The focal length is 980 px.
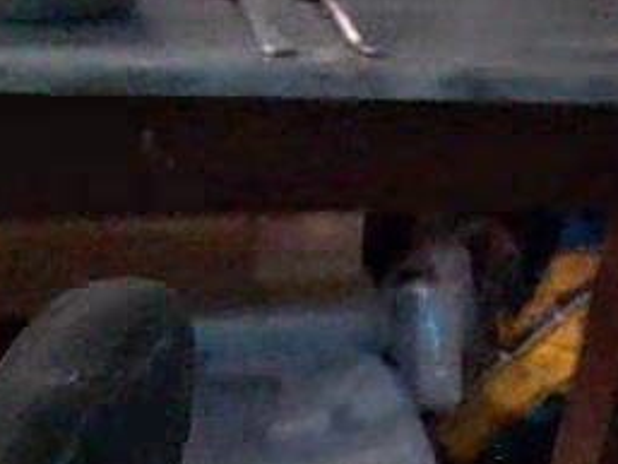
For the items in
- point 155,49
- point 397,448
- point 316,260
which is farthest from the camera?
point 316,260

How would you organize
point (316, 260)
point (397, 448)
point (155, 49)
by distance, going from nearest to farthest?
point (155, 49), point (397, 448), point (316, 260)

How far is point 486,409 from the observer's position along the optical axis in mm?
1069

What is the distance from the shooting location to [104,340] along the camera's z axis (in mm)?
87

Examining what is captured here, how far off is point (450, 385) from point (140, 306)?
1003mm

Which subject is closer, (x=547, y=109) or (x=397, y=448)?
(x=547, y=109)

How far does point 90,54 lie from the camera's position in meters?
0.495

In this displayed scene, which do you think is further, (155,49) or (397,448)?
(397,448)

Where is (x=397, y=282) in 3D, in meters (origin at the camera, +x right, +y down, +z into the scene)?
(0.103, 0.058, 1.112)

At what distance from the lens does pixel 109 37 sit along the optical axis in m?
0.520

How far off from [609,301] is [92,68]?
39.1 cm

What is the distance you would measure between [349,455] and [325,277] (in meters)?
0.257

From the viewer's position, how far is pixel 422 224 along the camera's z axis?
118.7 cm

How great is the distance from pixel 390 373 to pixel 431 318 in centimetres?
7.7

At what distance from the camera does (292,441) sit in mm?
962

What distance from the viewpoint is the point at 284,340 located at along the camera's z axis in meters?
1.075

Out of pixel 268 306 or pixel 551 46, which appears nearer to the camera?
pixel 551 46

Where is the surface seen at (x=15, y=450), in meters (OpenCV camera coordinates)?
(-0.020, 0.015, 0.071)

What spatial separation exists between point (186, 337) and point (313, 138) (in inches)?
17.38

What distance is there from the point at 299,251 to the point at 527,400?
310 millimetres

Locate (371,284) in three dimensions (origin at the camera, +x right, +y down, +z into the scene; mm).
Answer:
(75, 62, 1138)

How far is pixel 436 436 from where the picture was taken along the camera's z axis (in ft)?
3.727

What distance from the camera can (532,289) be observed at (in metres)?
1.031
